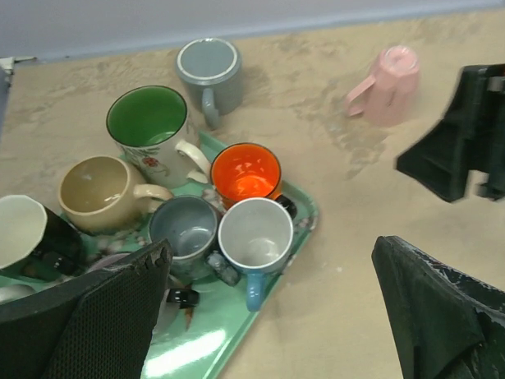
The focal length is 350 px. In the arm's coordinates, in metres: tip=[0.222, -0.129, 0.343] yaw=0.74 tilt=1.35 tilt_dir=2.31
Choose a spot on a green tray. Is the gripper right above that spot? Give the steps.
Green tray: pixel (218, 346)
Spot straight below the gripper: (287, 337)
Gap right in the image ≈ -0.084 m
Gap up in the image ≈ -0.013 m
Image right, in the arm's axes = (cos(yaw), sin(yaw)) = (cos(0.74), sin(0.74)) = (0.738, 0.674)
Image up, in the arm's axes = (-sin(yaw), cos(yaw)) = (-0.674, 0.738)
Move = gap right × image right + gap up × image up = -0.084 × (0.738, 0.674) + (-0.013) × (-0.674, 0.738) = (-0.053, -0.066) m
Target = tip + move = (0.222, -0.129) + (-0.053, -0.066) = (0.169, -0.195) m
Length of the move = √((-0.053)² + (-0.066)²) = 0.085 m
Lined up (within 0.02 m)? 0.085 ≥ 0.02, so no
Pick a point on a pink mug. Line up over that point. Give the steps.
Pink mug: pixel (384, 83)
Spot straight below the gripper: (287, 337)
Gap right in the image ≈ 0.136 m
Gap up in the image ≈ 0.333 m
Image right, in the arm's axes = (cos(yaw), sin(yaw)) = (cos(0.74), sin(0.74)) = (0.738, 0.674)
Image up, in the arm's axes = (-sin(yaw), cos(yaw)) = (-0.674, 0.738)
Move = gap right × image right + gap up × image up = 0.136 × (0.738, 0.674) + 0.333 × (-0.674, 0.738) = (-0.124, 0.337) m
Target = tip + move = (0.222, -0.129) + (-0.124, 0.337) = (0.098, 0.208) m
Length of the move = √((-0.124)² + 0.337²) = 0.359 m
Already lined up (within 0.02 m)? 0.359 ≥ 0.02, so no
